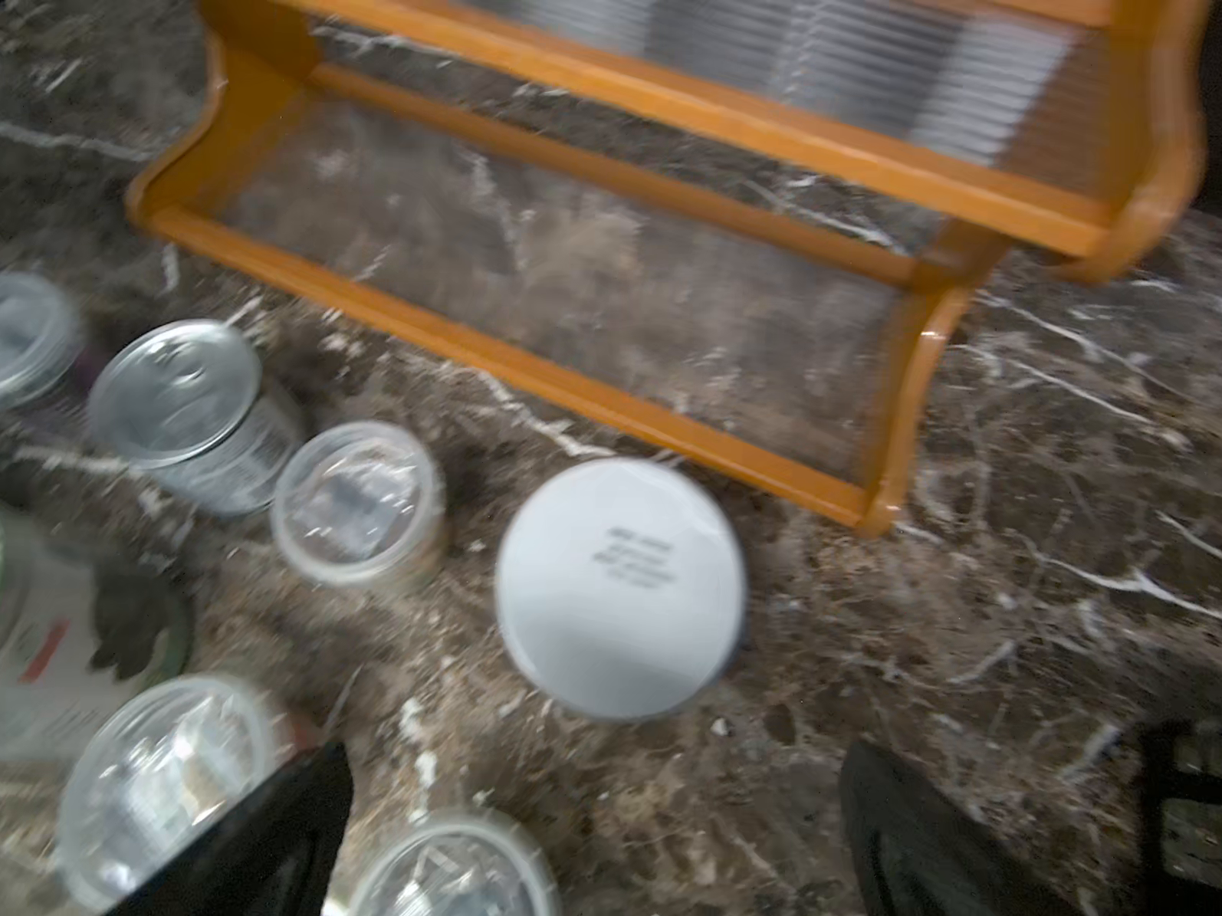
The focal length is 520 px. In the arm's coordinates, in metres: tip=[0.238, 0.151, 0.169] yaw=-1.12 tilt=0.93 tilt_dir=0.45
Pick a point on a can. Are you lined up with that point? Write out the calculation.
Can: at (188, 413)
Going straight down, the gripper lands at: (589, 758)
Offset right in the image ≈ -0.188 m
Offset up in the image ≈ 0.133 m
Image right, in the arm's axes = (cos(yaw), sin(yaw)) = (cos(-1.12), sin(-1.12)) = (0.436, -0.900)
Image up, in the arm's axes = (-sin(yaw), cos(yaw)) = (0.900, 0.436)
Move = offset right × image right + offset up × image up = -0.188 × (0.436, -0.900) + 0.133 × (0.900, 0.436) = (0.038, 0.227) m
Goal = tip + move = (0.238, 0.151) + (0.038, 0.227) = (0.276, 0.378) m
Length of the move = √(0.038² + 0.227²) = 0.230 m
Lined up (within 0.02 m)? 0.230 ≥ 0.02, so no
